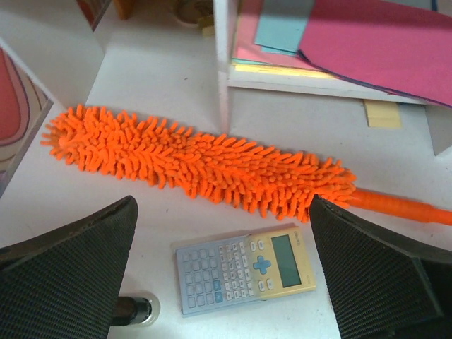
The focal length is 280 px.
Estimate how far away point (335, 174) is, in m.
0.358
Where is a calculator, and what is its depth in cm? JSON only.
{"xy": [244, 268], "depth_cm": 33.5}
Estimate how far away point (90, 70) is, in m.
0.464
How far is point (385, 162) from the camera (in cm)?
40.5
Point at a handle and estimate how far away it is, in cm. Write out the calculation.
Position in the image: (400, 207)
Endpoints: (399, 217), (403, 198)
Span in pixels = sqrt((403 - 399)^2 + (217 - 198)^2) = 19 px
Actual span ≈ 2.5 cm
Distance from the camera = focal length * actual span / span in pixels = 280 * 2.5 / 19 = 36.8 cm
